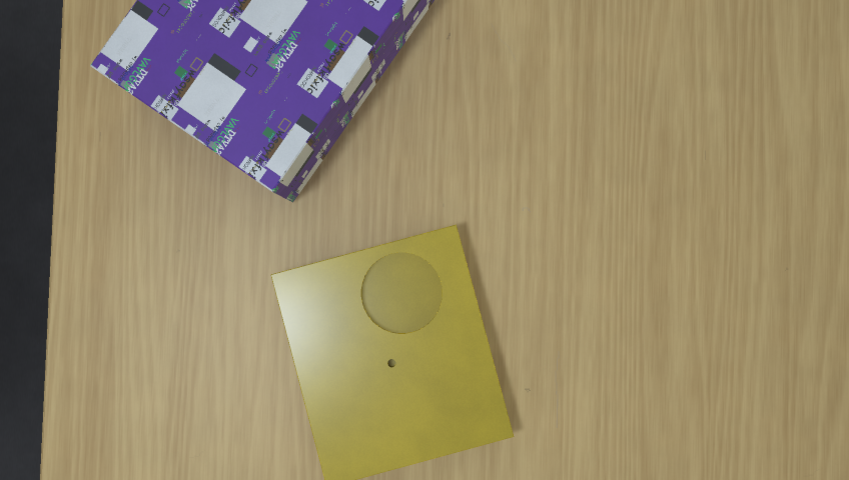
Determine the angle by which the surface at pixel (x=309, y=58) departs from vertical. 90°.
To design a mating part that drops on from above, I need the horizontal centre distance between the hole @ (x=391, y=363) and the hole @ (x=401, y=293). 41 millimeters.
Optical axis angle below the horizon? 88°.
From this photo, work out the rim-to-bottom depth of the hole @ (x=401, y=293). 5 millimeters.
